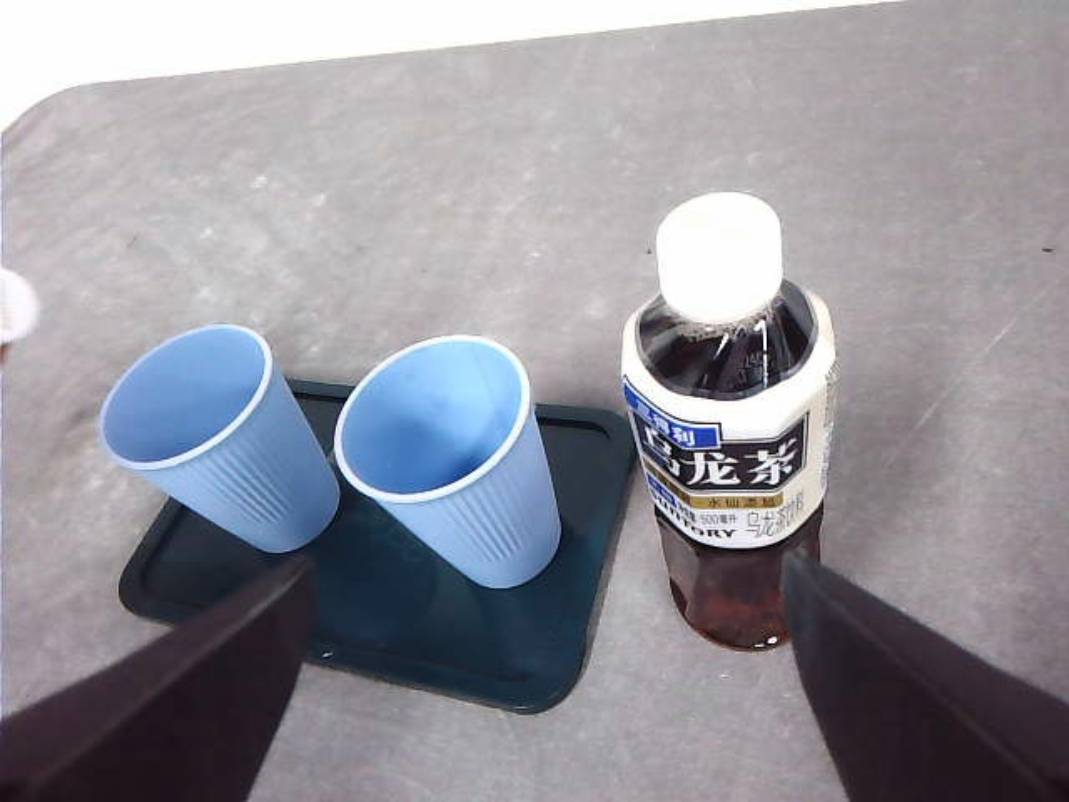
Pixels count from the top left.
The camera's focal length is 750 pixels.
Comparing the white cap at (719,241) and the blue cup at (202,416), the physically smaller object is the white cap.
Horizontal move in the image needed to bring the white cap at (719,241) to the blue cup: left.
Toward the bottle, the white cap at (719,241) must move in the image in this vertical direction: down.
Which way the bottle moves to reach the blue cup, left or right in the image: left.
